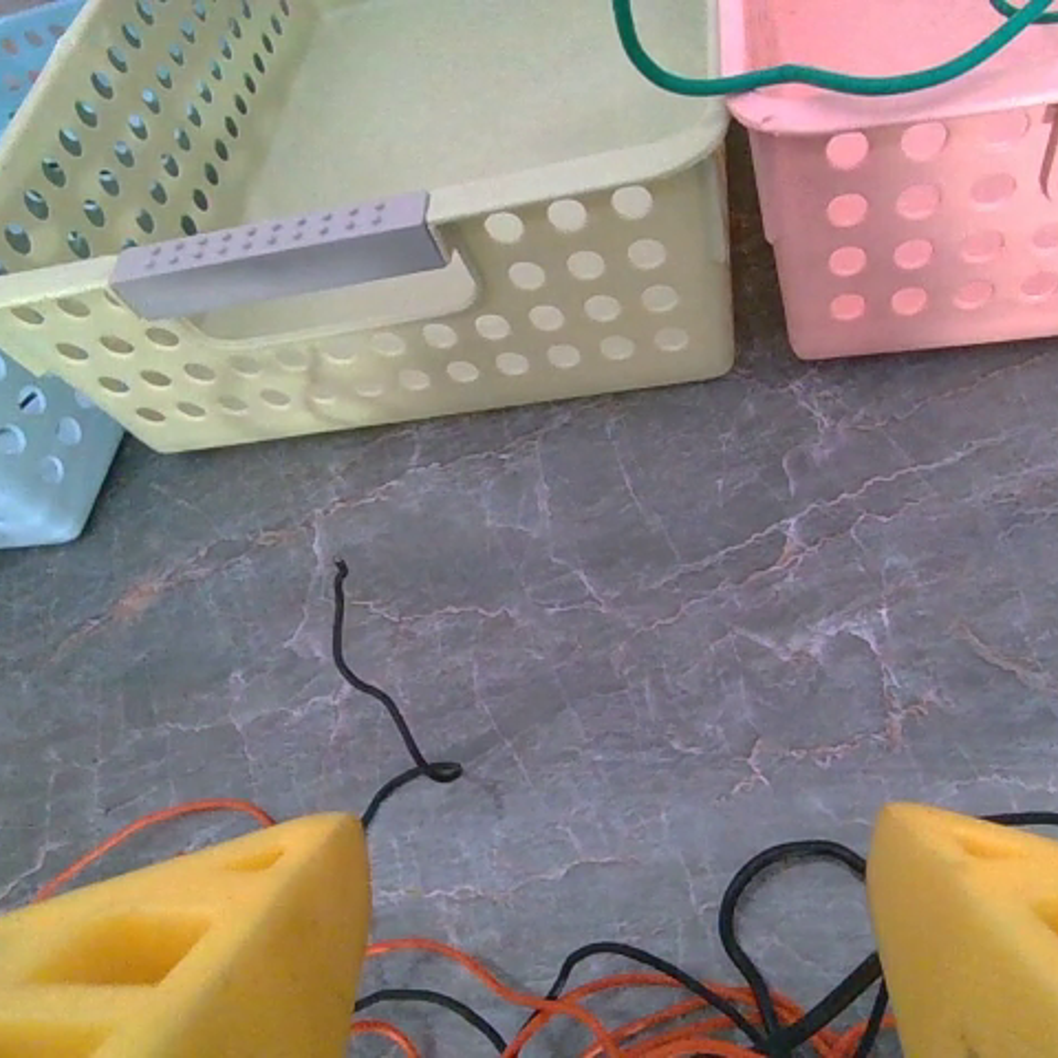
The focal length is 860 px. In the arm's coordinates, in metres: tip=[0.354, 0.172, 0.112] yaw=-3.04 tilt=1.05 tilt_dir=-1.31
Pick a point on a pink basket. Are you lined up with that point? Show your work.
Pink basket: at (946, 214)
Going straight down, the gripper lands at: (743, 948)
Offset right in the image: about 0.064 m
Offset up in the image: about 0.133 m
Image right, in the arm's axes = (cos(yaw), sin(yaw)) = (cos(-3.04), sin(-3.04)) = (-0.995, -0.101)
Image up, in the arm's axes = (-sin(yaw), cos(yaw)) = (0.101, -0.995)
Move = offset right * image right + offset up * image up = 0.064 * (-0.995, -0.101) + 0.133 * (0.101, -0.995) = (-0.050, -0.139) m
Target = tip + move = (0.354, 0.172) + (-0.050, -0.139) = (0.304, 0.033) m
Length of the move = sqrt((-0.050)^2 + (-0.139)^2) = 0.148 m
Lined up (within 0.02 m)? 0.148 >= 0.02, so no
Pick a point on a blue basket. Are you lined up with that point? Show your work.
Blue basket: at (7, 452)
Going straight down, the gripper lands at: (743, 948)
Offset right in the image: about -0.199 m
Offset up in the image: about 0.133 m
Image right, in the arm's axes = (cos(yaw), sin(yaw)) = (cos(-3.04), sin(-3.04)) = (-0.995, -0.101)
Image up, in the arm's axes = (-sin(yaw), cos(yaw)) = (0.101, -0.995)
Move = offset right * image right + offset up * image up = -0.199 * (-0.995, -0.101) + 0.133 * (0.101, -0.995) = (0.211, -0.112) m
Target = tip + move = (0.354, 0.172) + (0.211, -0.112) = (0.565, 0.060) m
Length of the move = sqrt(0.211^2 + (-0.112)^2) = 0.239 m
Lined up (within 0.02 m)? 0.239 >= 0.02, so no
